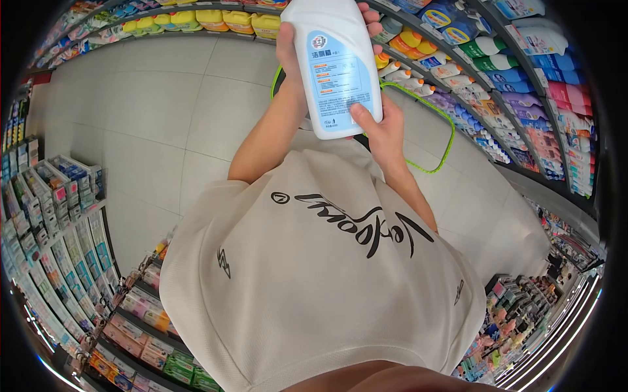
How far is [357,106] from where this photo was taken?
21.4cm

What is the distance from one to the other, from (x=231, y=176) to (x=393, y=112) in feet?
0.97

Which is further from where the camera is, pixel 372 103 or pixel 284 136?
pixel 284 136

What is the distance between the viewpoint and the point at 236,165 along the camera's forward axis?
0.35 metres

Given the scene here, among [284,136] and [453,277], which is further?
[284,136]

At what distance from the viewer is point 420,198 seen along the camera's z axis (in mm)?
338

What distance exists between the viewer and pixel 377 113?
0.780ft

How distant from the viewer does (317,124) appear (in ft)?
0.81

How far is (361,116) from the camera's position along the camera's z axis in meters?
0.22

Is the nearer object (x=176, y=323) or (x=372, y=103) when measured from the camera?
(x=176, y=323)

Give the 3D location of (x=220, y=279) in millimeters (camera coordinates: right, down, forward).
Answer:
(-76, 71, 158)

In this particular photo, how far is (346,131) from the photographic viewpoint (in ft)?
0.82

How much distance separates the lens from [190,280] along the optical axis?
14.6cm

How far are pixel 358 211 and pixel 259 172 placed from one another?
0.19 metres

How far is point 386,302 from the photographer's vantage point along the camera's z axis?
0.492 ft

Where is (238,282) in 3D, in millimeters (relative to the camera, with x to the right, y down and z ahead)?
(-59, 71, 159)

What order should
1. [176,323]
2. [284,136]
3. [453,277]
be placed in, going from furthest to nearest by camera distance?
[284,136] > [453,277] > [176,323]

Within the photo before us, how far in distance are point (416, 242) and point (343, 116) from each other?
0.18m

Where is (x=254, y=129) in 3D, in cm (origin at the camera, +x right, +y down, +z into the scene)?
(-9.0, -12.4, 32.7)

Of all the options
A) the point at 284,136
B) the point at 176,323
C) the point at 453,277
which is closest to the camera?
the point at 176,323

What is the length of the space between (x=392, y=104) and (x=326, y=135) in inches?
4.11

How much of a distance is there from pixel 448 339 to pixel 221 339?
22.7cm

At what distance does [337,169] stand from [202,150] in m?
1.41
